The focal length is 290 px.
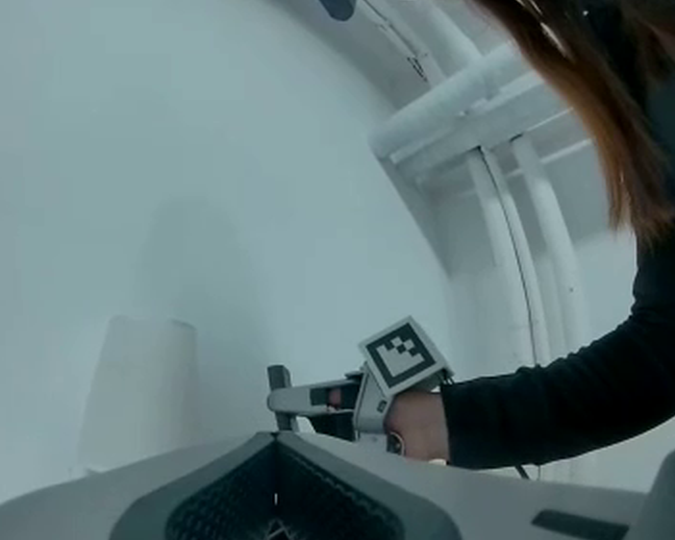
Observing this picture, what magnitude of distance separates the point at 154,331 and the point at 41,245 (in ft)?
0.88

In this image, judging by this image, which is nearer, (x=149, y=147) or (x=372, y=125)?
(x=149, y=147)

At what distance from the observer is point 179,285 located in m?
0.46

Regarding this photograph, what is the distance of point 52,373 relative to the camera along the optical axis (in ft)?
0.89

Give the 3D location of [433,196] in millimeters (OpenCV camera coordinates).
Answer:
(512, -386, 1541)

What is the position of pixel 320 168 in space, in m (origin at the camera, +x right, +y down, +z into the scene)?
(-0.047, -0.315, 0.881)

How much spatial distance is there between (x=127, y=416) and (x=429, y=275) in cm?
117.8

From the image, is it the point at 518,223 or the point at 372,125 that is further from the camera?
the point at 372,125

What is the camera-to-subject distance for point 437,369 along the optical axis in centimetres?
26.4

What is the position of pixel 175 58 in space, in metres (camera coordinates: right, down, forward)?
(-0.389, -0.571, 0.600)

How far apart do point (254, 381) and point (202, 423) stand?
130 mm

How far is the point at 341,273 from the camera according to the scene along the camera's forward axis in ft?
2.62

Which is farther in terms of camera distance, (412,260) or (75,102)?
(412,260)

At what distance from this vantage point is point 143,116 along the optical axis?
49.4 centimetres

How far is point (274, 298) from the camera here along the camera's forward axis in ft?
2.00

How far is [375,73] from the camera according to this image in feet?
5.37

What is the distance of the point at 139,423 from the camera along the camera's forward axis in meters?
0.23

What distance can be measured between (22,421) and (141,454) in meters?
0.23

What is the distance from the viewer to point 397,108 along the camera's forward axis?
1.64 meters

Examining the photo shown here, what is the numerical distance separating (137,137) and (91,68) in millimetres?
220

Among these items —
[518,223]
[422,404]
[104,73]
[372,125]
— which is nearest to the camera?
[422,404]

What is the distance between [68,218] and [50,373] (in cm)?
25.3

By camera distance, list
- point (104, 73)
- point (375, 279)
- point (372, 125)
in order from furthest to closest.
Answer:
point (372, 125)
point (375, 279)
point (104, 73)
